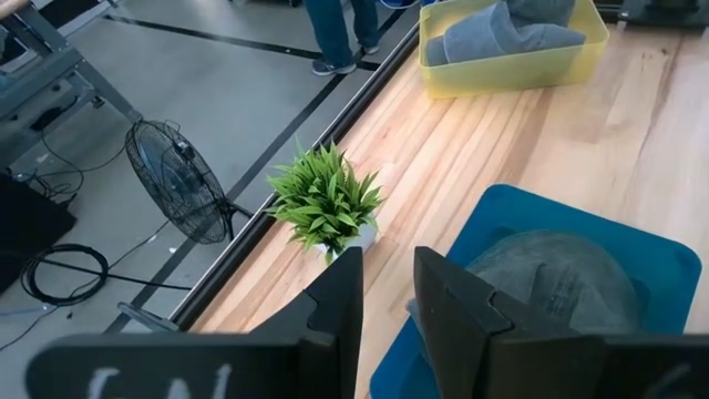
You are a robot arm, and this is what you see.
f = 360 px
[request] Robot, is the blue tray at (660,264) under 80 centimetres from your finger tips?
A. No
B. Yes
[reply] B.
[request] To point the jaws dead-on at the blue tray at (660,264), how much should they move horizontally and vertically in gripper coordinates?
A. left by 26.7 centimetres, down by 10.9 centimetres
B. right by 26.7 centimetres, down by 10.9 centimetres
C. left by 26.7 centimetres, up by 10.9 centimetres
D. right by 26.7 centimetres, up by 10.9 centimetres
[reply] B.
